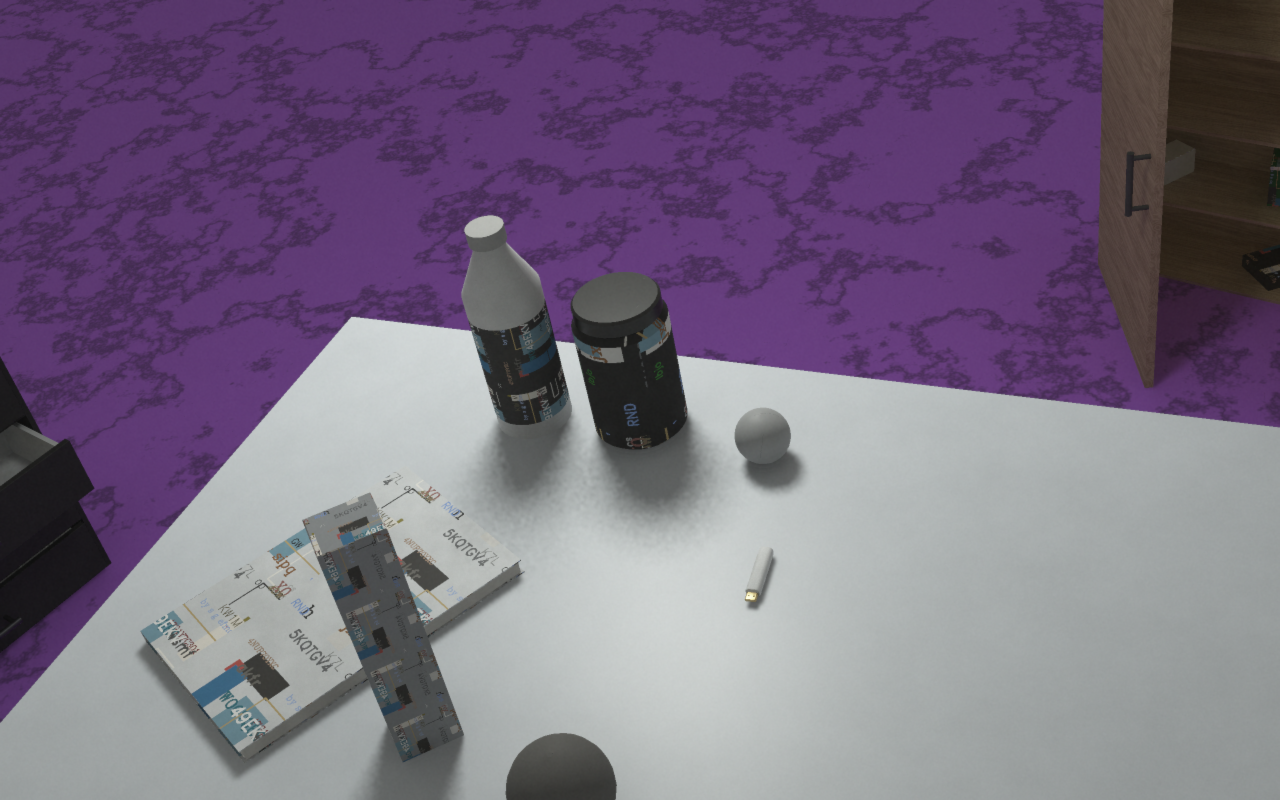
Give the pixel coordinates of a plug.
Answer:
(759, 574)

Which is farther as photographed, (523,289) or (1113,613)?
(523,289)

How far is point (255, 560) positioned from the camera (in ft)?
3.803

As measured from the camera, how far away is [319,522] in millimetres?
905

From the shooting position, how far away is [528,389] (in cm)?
120.7

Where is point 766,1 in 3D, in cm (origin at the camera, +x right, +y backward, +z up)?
(32.8, -396.5, 103.4)

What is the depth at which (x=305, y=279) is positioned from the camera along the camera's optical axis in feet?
10.755

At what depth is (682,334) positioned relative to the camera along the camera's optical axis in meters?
2.894

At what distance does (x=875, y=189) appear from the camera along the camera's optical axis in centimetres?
317.5

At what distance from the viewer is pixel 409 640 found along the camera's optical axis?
944 mm

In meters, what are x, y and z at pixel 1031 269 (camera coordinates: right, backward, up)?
(0.735, -2.868, 0.245)

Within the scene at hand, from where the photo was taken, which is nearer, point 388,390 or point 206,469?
point 388,390

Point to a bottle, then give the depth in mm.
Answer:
(513, 335), 1174 mm

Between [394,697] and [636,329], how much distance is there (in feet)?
1.083

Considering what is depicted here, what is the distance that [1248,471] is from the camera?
107.5 centimetres

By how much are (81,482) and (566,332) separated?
0.959 meters

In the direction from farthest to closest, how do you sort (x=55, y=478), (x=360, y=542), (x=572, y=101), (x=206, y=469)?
(x=572, y=101), (x=206, y=469), (x=55, y=478), (x=360, y=542)

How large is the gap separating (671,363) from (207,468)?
1.848 m

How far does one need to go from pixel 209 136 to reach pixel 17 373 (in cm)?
96.8
